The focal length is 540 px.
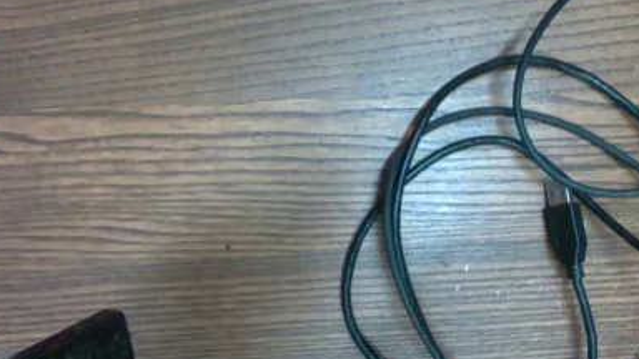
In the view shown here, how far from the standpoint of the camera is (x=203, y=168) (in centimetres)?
26.5

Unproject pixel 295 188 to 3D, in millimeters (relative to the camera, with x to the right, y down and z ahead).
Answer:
(-10, 4, 262)

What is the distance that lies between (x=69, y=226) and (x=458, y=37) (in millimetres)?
204

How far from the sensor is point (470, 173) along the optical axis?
0.849ft

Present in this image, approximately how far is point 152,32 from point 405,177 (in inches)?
5.47

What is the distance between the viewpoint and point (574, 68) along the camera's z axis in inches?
10.10

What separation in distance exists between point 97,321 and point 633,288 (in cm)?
25.0

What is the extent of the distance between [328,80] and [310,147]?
3.4cm

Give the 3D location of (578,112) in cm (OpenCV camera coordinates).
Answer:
(13.2, -3.4, 25.8)

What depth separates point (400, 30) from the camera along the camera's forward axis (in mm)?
265

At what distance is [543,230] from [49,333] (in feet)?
0.76

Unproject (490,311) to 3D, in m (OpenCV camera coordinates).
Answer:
(0.082, 0.064, 0.255)

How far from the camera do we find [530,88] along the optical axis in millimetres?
260

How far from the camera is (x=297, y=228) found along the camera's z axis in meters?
0.26

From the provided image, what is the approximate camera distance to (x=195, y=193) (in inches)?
10.40

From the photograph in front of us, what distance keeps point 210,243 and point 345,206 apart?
0.06 meters

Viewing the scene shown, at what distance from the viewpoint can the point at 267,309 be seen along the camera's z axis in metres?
0.26

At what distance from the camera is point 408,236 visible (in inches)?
10.18
